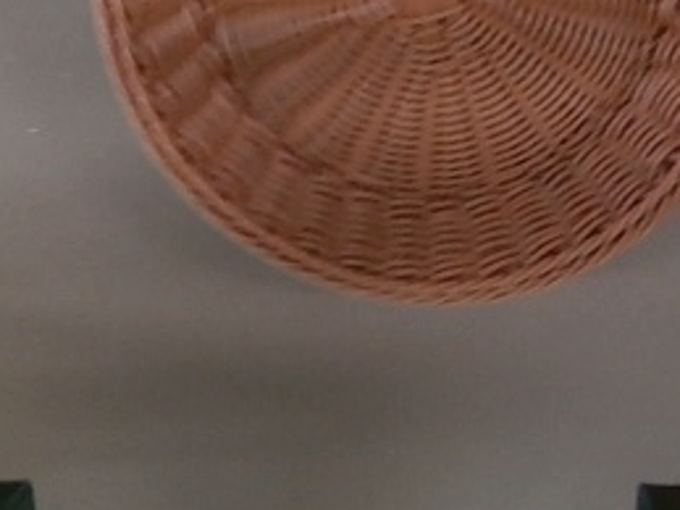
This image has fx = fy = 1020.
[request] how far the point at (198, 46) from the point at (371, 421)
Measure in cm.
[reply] About 23.2 cm.
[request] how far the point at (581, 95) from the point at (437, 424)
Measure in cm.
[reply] About 20.7 cm.
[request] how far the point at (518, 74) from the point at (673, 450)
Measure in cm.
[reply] About 23.7 cm.
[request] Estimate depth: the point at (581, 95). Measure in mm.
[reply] 479 mm from the camera.
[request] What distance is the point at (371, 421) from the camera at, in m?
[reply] I'd estimate 0.582 m.
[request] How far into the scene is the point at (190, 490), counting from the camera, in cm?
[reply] The camera is 61.7 cm from the point at (190, 490).
